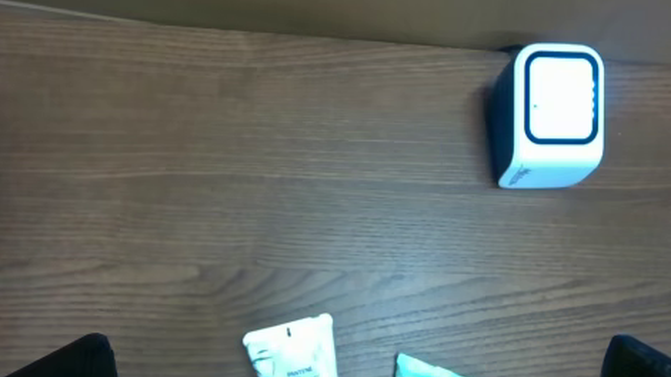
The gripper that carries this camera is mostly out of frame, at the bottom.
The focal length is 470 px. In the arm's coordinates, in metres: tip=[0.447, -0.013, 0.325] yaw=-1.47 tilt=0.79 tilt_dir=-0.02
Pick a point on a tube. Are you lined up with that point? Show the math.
Tube: at (289, 347)
Going straight down, the gripper lands at: (300, 355)
Error right in the picture ~ -0.009 m
Error up in the picture ~ 0.006 m
Picture right, in the arm's axes = (cos(yaw), sin(yaw)) = (cos(-1.47), sin(-1.47)) = (0.101, -0.995)
Picture up, in the arm's axes = (-sin(yaw), cos(yaw)) = (0.995, 0.101)
Move = error right * picture right + error up * picture up = -0.009 * (0.101, -0.995) + 0.006 * (0.995, 0.101) = (0.005, 0.010) m
New position = tip + move = (0.447, -0.013) + (0.005, 0.010) = (0.452, -0.003) m
Distance to move = sqrt(0.005**2 + 0.010**2) = 0.011 m
Lined up (within 0.02 m)? 0.011 < 0.02, so yes
